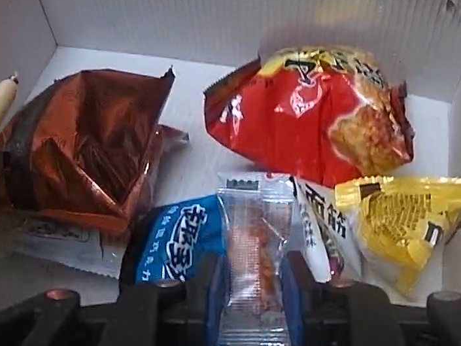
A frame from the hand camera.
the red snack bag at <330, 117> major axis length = 89 mm.
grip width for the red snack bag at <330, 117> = 62 mm.
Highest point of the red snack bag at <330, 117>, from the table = 64 mm.
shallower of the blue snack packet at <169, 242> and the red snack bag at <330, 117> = The blue snack packet.
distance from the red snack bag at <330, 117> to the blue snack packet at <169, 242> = 90 mm.
